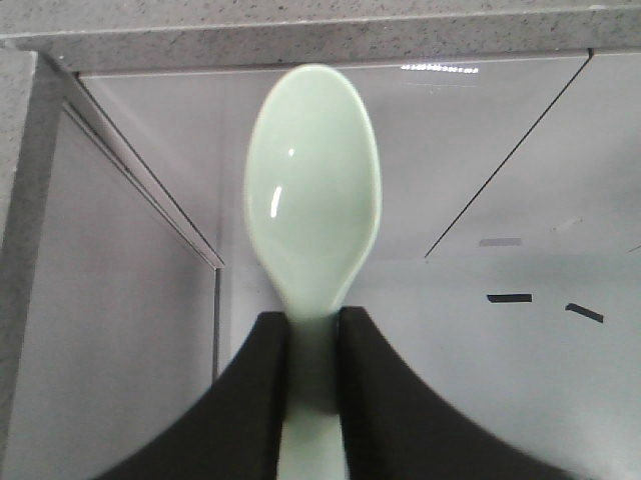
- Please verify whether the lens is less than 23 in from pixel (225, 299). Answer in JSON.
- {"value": false}
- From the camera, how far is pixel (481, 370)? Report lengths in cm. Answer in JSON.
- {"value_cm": 107.4}
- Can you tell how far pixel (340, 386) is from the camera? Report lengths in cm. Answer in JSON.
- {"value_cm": 11.1}
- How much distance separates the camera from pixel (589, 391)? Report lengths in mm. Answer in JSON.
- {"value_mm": 1084}
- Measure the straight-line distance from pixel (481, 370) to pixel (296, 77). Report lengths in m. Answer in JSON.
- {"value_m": 1.088}
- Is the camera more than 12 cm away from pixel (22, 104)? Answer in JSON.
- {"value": true}
